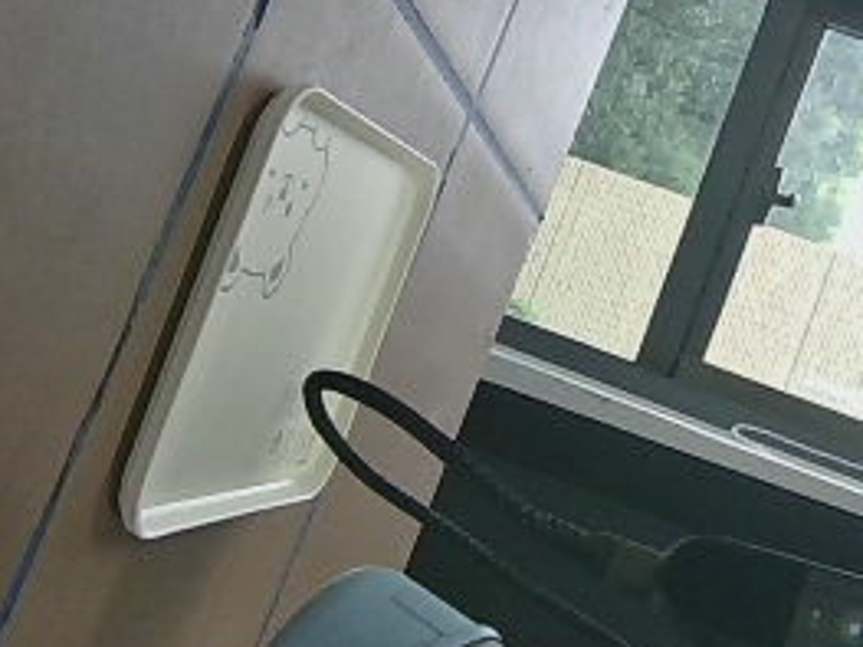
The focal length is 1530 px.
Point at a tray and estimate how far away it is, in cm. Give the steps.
Pixel: (329, 205)
Endpoints: (208, 519), (362, 114)
Span in pixels = √((362 − 208)² + (519 − 114)²) = 433 px
Physical span ≈ 22.3 cm
Depth = focal length × physical span / span in pixels = 1530 × 22.3 / 433 = 78.8 cm
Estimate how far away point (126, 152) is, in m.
0.57
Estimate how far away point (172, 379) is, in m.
0.68
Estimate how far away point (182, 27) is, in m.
0.58
